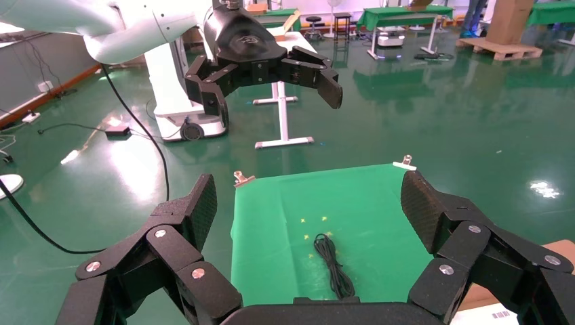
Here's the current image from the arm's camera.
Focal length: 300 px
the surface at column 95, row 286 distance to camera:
7.9 cm.
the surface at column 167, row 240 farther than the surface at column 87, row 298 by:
2.2 cm.
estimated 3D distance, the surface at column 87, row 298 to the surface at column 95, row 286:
0.4 cm.
